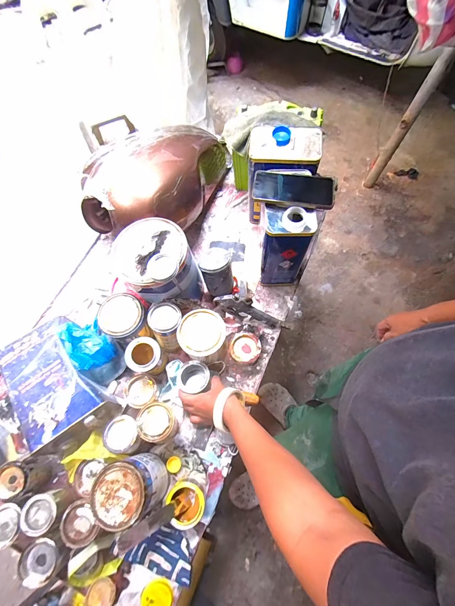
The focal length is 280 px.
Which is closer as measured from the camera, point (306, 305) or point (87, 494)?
point (87, 494)

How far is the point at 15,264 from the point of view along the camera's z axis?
1.600m

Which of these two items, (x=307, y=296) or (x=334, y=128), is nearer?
(x=307, y=296)

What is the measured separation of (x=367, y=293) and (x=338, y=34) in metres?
1.781

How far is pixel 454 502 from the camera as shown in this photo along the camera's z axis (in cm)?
20.4

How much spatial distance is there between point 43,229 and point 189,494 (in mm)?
1668

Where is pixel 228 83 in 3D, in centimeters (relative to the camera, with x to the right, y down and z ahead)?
(0.6, -173.1, 218.6)

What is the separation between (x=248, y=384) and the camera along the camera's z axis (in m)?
0.690

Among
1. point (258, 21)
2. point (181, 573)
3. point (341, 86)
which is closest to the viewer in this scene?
point (181, 573)

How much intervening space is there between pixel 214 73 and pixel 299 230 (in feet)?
7.874

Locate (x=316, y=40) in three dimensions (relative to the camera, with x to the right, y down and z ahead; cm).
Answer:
(60.4, -178.9, 188.7)

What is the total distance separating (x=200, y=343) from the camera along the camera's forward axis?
0.603m

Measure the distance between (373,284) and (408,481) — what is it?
147.8cm

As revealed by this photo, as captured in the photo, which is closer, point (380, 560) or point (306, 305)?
point (380, 560)

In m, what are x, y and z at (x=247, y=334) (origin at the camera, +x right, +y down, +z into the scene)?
(0.048, 0.076, 0.667)

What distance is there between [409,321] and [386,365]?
0.969 ft

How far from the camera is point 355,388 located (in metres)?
0.392

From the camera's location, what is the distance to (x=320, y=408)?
582mm

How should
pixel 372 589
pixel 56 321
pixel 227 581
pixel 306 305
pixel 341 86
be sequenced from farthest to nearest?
pixel 341 86, pixel 306 305, pixel 227 581, pixel 56 321, pixel 372 589

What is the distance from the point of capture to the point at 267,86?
86.05 inches

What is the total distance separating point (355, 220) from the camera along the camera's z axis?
68.25 inches

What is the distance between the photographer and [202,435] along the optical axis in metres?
0.627

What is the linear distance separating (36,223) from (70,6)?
1.263 metres
